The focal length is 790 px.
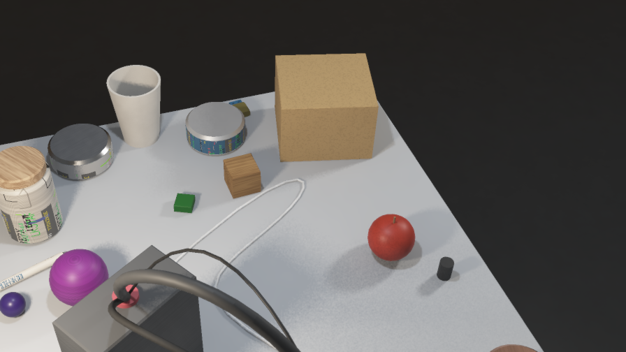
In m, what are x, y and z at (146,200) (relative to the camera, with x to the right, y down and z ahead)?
(-0.223, 0.032, 1.060)

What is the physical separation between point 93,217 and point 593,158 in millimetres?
1595

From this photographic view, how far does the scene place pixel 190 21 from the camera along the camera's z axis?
8.549 ft

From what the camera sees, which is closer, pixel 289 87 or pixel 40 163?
pixel 40 163

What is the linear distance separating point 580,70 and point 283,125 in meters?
1.71

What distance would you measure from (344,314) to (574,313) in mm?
1062

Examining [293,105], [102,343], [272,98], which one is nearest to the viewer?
[102,343]

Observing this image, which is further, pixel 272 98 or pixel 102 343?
pixel 272 98

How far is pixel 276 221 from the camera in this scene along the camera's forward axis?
1.04m

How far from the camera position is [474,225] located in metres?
2.01

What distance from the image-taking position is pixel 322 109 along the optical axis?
106.2cm

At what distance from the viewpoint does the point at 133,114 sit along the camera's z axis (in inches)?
42.47

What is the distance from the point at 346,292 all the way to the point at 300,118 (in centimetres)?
25.1

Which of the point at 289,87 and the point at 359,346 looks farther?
the point at 289,87

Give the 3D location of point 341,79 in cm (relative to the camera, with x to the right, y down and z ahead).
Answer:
(4.1, -13.5, 110.7)

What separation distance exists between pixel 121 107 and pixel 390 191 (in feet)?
1.26

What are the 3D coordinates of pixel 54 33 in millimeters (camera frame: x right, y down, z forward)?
(-826, -456, 2525)

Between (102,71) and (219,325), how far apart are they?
1.64 metres

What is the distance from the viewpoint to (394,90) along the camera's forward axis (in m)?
2.39

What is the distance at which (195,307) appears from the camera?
2.716 feet

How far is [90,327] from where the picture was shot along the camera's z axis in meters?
0.75

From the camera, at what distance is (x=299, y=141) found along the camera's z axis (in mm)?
1099

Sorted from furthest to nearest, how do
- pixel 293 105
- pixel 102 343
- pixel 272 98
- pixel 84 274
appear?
pixel 272 98
pixel 293 105
pixel 84 274
pixel 102 343
